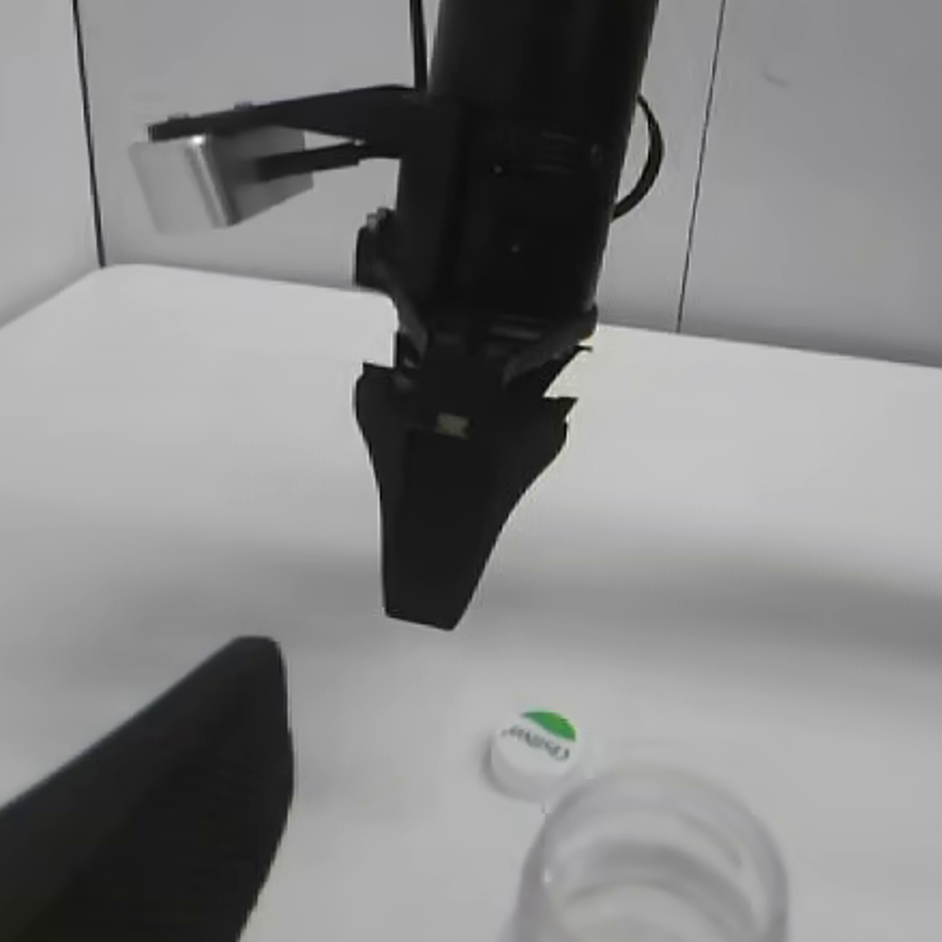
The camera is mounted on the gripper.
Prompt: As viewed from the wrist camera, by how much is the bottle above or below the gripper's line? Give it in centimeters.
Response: Down 17 cm

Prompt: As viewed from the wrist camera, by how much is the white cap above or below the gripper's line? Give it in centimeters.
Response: Down 17 cm

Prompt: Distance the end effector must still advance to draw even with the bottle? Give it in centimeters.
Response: Approximately 16 cm

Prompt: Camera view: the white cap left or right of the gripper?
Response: Left

